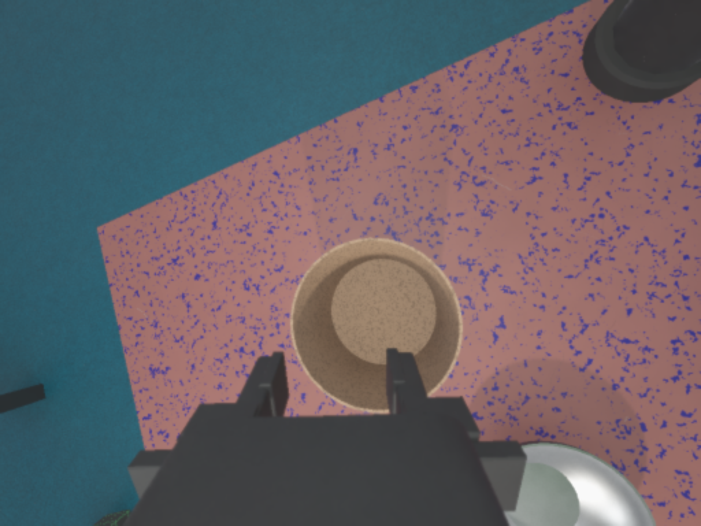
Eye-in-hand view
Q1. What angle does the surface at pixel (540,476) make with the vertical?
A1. 90 degrees

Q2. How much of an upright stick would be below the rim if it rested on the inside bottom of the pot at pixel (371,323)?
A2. 0.08 meters

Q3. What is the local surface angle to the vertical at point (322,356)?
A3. 5 degrees

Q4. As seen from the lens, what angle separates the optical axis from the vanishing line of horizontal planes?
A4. 78 degrees

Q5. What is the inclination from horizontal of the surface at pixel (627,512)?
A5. 48 degrees

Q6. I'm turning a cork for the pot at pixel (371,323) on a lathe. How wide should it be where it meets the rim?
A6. 0.11 meters

